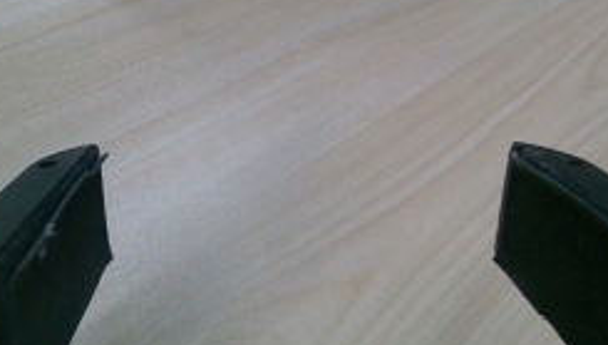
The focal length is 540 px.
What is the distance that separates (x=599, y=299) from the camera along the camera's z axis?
80 millimetres

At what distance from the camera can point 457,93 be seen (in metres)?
0.210

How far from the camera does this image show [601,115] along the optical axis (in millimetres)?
230

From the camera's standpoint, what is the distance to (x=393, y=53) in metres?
0.209

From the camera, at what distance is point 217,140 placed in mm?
169

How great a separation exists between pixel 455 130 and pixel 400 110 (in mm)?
22

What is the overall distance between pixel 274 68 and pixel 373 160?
0.047m

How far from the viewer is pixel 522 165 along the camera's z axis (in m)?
0.093

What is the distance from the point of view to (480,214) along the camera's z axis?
0.615ft

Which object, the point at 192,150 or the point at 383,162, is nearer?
the point at 192,150

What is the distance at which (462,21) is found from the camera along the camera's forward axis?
0.757ft

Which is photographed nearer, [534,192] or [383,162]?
[534,192]

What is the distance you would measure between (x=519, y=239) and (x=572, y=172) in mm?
15

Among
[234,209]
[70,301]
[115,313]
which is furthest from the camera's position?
[234,209]

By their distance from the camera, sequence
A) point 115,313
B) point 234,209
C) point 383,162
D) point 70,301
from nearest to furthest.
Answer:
point 70,301 < point 115,313 < point 234,209 < point 383,162

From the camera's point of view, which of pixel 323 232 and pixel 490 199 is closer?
pixel 323 232

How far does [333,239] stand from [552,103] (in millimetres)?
117

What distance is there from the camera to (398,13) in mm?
221

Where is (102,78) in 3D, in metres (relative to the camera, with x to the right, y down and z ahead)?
(-0.064, -0.030, 0.165)

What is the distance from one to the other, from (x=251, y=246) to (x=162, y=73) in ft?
0.212

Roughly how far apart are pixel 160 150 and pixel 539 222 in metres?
0.108

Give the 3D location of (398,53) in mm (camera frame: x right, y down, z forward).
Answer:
(36, -46, 210)

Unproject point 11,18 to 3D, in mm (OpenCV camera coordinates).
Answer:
(-95, -50, 164)
